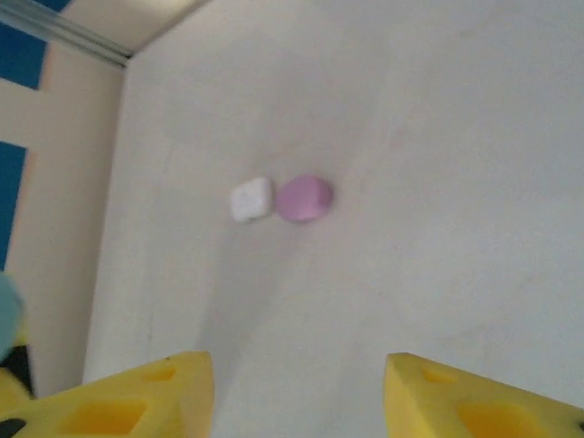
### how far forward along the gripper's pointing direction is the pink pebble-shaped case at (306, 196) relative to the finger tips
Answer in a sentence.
Depth-wise, along the approach, the pink pebble-shaped case at (306, 196) lies in front of the fingers by 12.9 inches.

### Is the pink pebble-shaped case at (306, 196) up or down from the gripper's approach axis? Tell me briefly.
It's down in the gripper's frame.

